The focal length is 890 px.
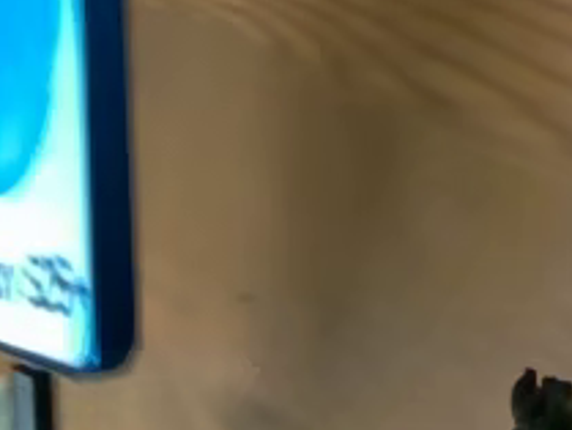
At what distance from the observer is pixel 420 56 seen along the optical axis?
15.96 inches

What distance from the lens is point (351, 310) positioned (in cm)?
43.9

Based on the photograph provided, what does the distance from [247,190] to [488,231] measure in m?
0.196

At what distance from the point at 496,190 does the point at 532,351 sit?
6.5 cm

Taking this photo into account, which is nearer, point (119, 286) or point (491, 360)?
point (119, 286)

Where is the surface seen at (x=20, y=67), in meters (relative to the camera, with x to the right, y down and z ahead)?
(-0.041, -0.023, 0.134)

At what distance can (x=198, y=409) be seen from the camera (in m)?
0.570

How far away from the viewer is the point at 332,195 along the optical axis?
459 mm

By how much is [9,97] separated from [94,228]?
0.030 metres

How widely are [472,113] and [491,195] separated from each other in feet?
0.122

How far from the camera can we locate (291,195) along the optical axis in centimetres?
48.9

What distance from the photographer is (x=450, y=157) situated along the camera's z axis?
0.386 meters

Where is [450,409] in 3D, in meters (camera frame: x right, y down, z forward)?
(0.067, 0.080, 0.380)

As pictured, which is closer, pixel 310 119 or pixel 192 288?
pixel 310 119

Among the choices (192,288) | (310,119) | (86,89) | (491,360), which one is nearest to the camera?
(86,89)

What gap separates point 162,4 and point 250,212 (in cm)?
21.2

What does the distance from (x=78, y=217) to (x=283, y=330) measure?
14.62 inches

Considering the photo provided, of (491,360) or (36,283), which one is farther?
(491,360)

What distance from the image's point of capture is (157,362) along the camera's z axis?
0.622 m

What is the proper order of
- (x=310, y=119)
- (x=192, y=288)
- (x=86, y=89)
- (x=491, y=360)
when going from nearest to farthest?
(x=86, y=89) < (x=491, y=360) < (x=310, y=119) < (x=192, y=288)

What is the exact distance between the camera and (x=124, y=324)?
0.422 ft

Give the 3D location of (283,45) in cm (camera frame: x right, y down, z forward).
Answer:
(-0.2, -9.7, 50.5)

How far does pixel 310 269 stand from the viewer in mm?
470
